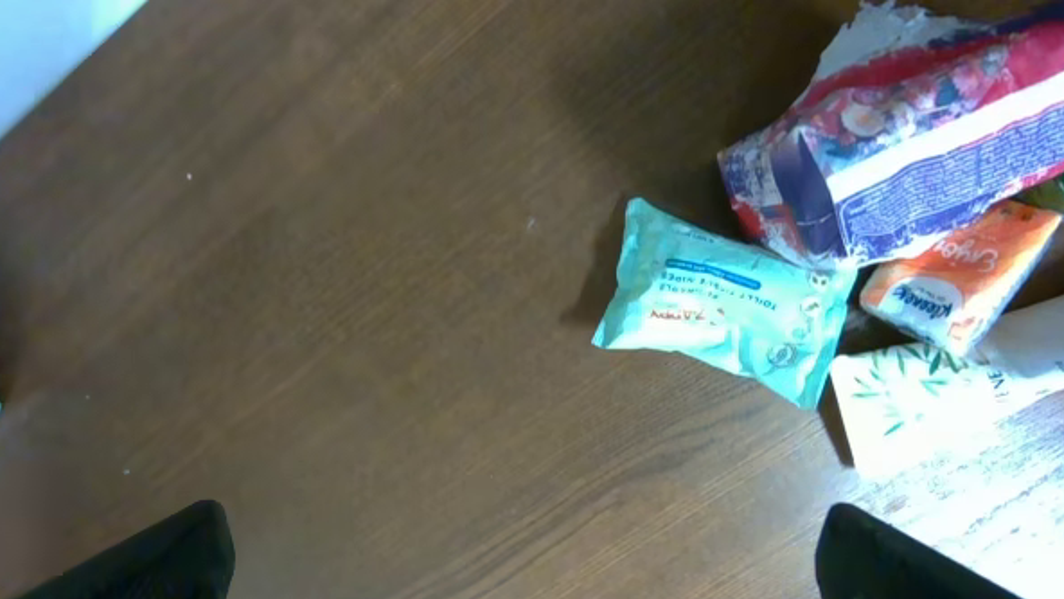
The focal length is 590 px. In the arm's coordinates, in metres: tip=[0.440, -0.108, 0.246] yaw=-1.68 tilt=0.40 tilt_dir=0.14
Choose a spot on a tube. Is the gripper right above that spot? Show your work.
Tube: pixel (921, 396)
Where the gripper would land: (565, 364)
Error right in the picture: about 0.181 m
Error up in the picture: about -0.010 m
Picture right, in the arm's axes = (cos(yaw), sin(yaw)) = (cos(-1.68), sin(-1.68)) = (-0.109, -0.994)
Picture up, in the arm's axes = (-sin(yaw), cos(yaw)) = (0.994, -0.109)
Move = error right * picture right + error up * picture up = 0.181 * (-0.109, -0.994) + (-0.010) * (0.994, -0.109) = (-0.030, -0.179) m
Target = tip + move = (0.440, -0.108) + (-0.030, -0.179) = (0.410, -0.287) m
Length of the move = sqrt((-0.030)^2 + (-0.179)^2) = 0.181 m
Lined up (within 0.02 m)? 0.181 >= 0.02, so no
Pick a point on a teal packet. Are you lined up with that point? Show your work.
Teal packet: pixel (712, 303)
Where the gripper would land: (565, 364)
Error right in the picture: about 0.077 m
Error up in the picture: about 0.037 m
Picture right, in the arm's axes = (cos(yaw), sin(yaw)) = (cos(-1.68), sin(-1.68)) = (-0.109, -0.994)
Picture up, in the arm's axes = (-sin(yaw), cos(yaw)) = (0.994, -0.109)
Move = error right * picture right + error up * picture up = 0.077 * (-0.109, -0.994) + 0.037 * (0.994, -0.109) = (0.028, -0.081) m
Target = tip + move = (0.440, -0.108) + (0.028, -0.081) = (0.468, -0.189) m
Length of the move = sqrt(0.028^2 + (-0.081)^2) = 0.086 m
Lined up (within 0.02 m)? 0.086 >= 0.02, so no
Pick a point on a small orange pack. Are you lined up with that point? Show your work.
Small orange pack: pixel (940, 294)
Where the gripper would land: (565, 364)
Error right in the picture: about 0.182 m
Error up in the picture: about 0.042 m
Picture right, in the arm's axes = (cos(yaw), sin(yaw)) = (cos(-1.68), sin(-1.68)) = (-0.109, -0.994)
Picture up, in the arm's axes = (-sin(yaw), cos(yaw)) = (0.994, -0.109)
Move = error right * picture right + error up * picture up = 0.182 * (-0.109, -0.994) + 0.042 * (0.994, -0.109) = (0.022, -0.185) m
Target = tip + move = (0.440, -0.108) + (0.022, -0.185) = (0.462, -0.293) m
Length of the move = sqrt(0.022^2 + (-0.185)^2) = 0.186 m
Lined up (within 0.02 m)? 0.186 >= 0.02, so no
